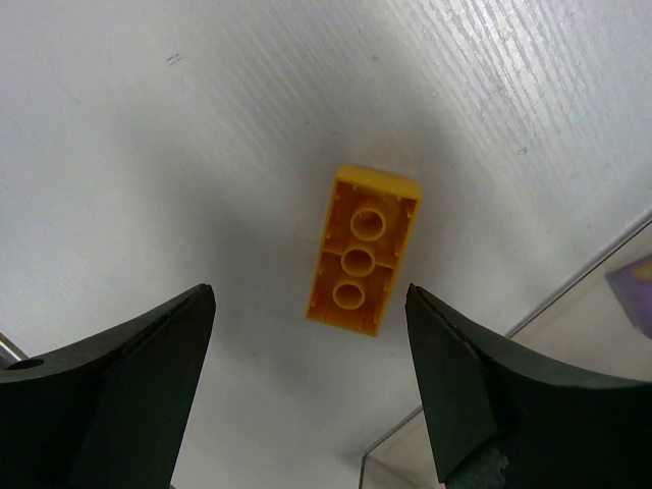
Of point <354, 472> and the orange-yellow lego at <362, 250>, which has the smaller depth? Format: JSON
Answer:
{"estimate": "orange-yellow lego at <362, 250>"}
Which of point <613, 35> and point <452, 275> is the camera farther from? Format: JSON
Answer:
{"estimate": "point <452, 275>"}
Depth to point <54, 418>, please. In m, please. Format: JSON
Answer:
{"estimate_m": 0.06}
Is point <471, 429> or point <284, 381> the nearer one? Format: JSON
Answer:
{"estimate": "point <471, 429>"}
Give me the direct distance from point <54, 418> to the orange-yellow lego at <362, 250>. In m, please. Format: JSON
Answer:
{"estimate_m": 0.11}
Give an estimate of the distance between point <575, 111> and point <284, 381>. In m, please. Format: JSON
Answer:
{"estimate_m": 0.18}
